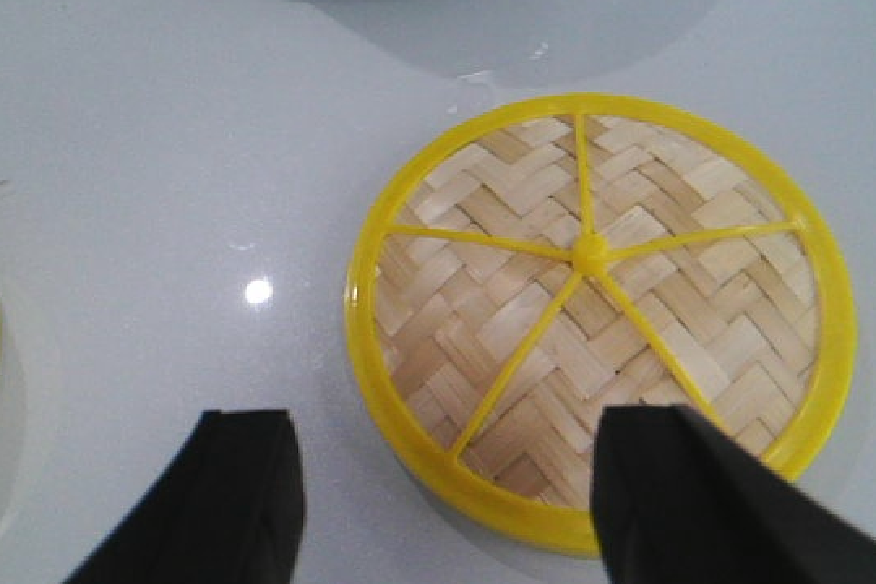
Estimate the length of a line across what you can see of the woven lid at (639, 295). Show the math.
Actual size ≈ 21.7 cm
Endpoints: (366, 401), (823, 224)
Size in the image = sqrt((823 - 366)^2 + (401 - 224)^2) = 490 px
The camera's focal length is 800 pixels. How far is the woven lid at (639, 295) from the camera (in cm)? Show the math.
Depth = focal length * actual size / size in the image = 800 * 21.7 / 490 = 35.4 cm
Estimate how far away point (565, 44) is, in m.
0.46
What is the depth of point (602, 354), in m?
0.32
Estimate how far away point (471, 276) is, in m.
0.35
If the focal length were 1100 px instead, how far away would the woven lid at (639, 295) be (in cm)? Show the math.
Depth = focal length * actual size / size in the image = 1100 * 21.7 / 490 = 48.7 cm
